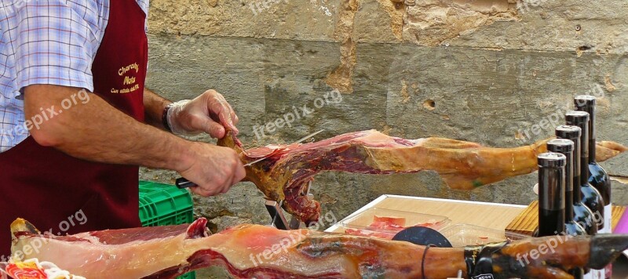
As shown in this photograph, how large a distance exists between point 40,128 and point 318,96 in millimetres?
2253

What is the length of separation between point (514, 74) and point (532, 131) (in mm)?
306

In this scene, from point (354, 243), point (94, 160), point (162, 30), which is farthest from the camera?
point (162, 30)

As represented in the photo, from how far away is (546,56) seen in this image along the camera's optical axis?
3.82m

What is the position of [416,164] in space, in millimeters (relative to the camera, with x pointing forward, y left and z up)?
(2537, -343, -83)

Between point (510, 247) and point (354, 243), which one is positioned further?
point (354, 243)

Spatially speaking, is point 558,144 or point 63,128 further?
point 63,128

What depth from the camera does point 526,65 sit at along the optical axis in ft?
12.7

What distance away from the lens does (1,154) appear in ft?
8.11

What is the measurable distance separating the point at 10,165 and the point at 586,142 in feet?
5.91

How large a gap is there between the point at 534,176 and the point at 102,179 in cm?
231

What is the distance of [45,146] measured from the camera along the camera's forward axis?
244cm

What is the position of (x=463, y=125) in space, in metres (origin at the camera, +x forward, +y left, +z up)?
(4.04, -0.80, 0.07)

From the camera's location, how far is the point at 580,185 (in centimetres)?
207

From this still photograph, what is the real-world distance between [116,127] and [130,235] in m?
0.34

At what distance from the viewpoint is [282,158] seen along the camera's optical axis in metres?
2.64

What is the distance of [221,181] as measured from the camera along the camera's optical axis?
2.46 m

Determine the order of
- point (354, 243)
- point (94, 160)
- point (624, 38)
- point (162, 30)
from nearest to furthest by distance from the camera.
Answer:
point (354, 243)
point (94, 160)
point (624, 38)
point (162, 30)

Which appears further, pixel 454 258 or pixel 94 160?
pixel 94 160

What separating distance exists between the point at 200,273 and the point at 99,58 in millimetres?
2693

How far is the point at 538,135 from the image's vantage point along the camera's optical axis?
12.7 feet

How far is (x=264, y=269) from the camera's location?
200 centimetres

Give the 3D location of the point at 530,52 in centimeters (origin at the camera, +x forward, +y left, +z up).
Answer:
(385, -110, 44)
